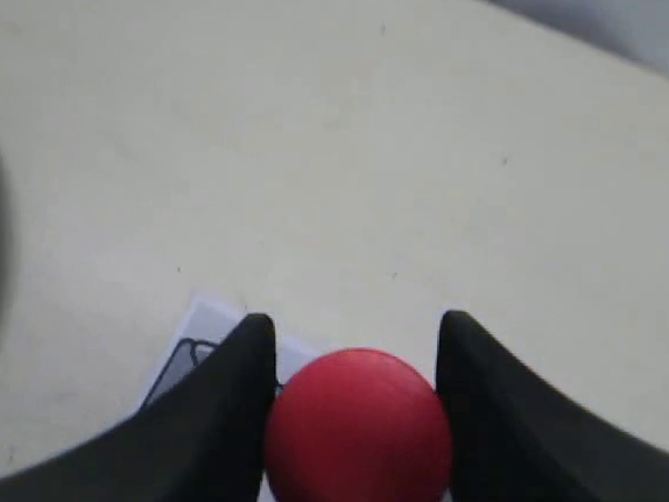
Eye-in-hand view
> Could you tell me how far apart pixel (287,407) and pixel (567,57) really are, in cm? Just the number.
29.1
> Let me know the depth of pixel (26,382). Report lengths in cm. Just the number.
24.9
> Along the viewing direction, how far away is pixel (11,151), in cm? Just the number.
28.1
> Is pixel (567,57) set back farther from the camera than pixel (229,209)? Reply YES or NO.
YES
